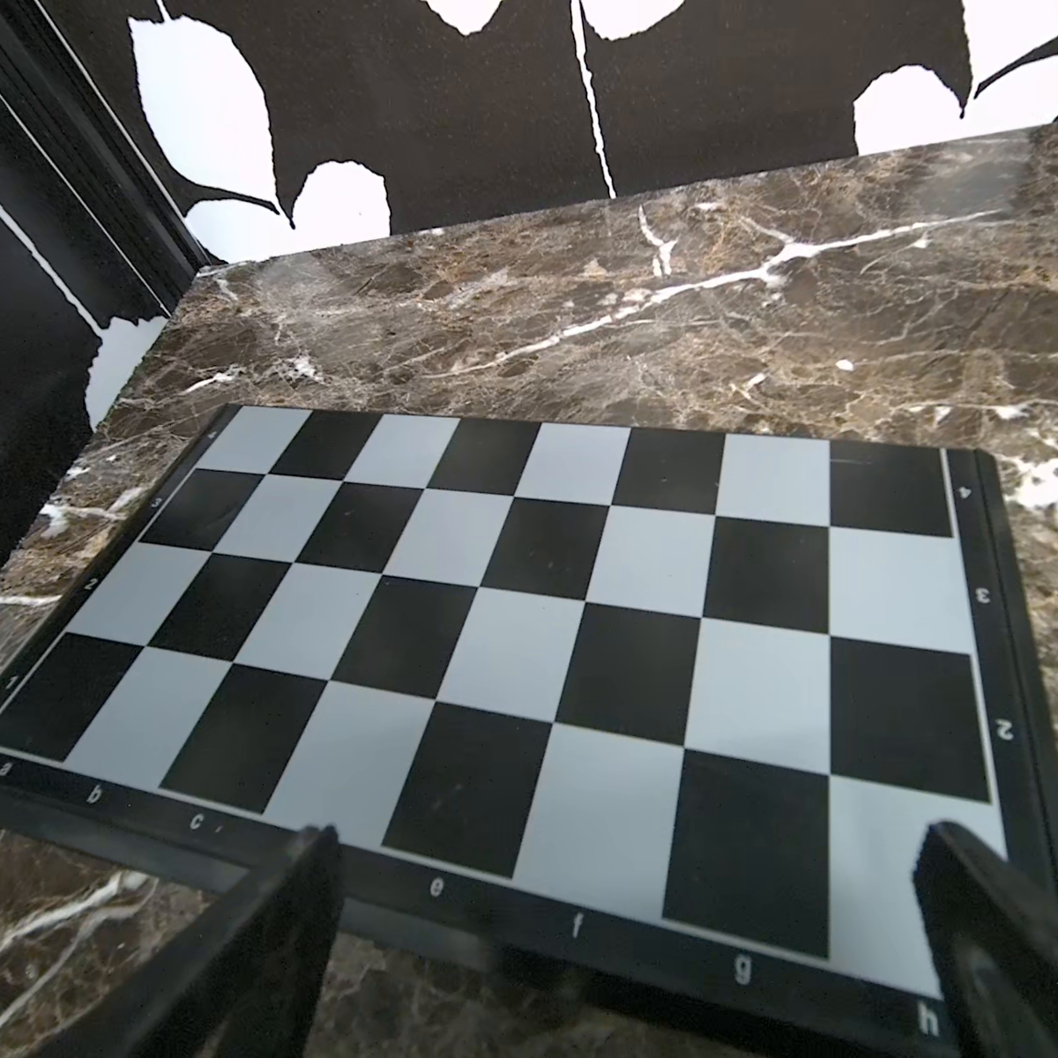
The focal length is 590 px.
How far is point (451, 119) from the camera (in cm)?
36.1
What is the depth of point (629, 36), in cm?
33.8
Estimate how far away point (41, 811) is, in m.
0.146
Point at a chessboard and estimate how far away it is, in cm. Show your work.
Position in the image: (518, 640)
Opposite edges: (474, 962), (578, 425)
Span in pixels = sqrt((578 - 474)^2 + (962 - 425)^2) = 547 px
Real span ≈ 13.9 cm
Distance = focal length * real span / span in pixels = 590 * 13.9 / 547 = 15.0 cm
